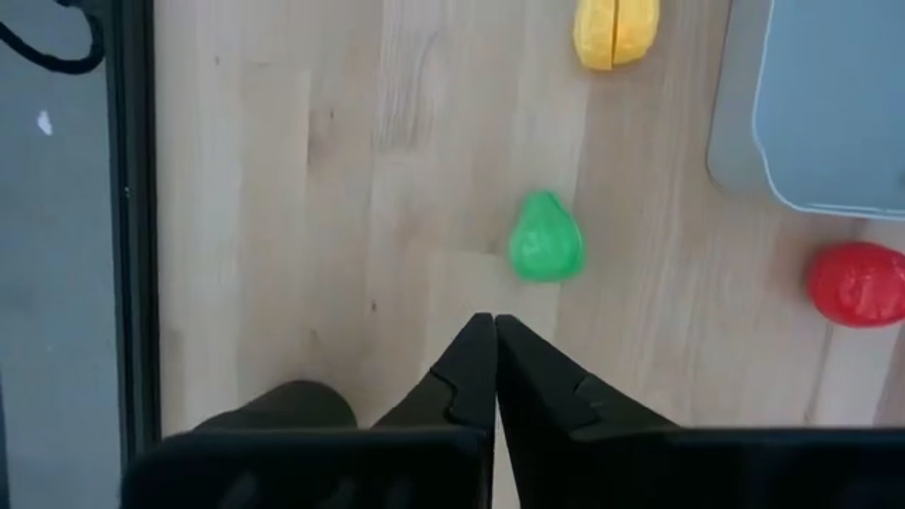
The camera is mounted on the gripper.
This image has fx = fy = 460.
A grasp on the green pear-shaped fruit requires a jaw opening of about 4.3 centimeters.
